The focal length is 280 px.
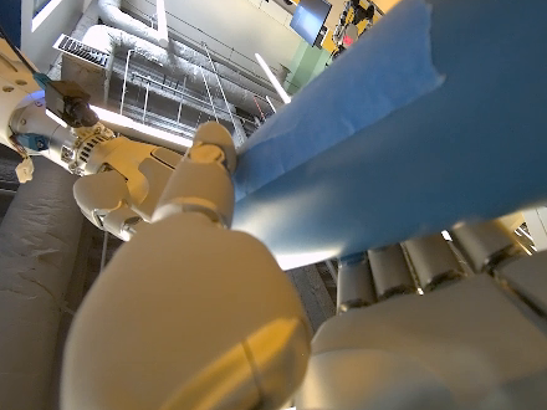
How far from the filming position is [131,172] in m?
0.321

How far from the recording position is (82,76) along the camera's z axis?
2.897 m

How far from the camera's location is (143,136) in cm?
312.7

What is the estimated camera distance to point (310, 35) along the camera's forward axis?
12.070ft
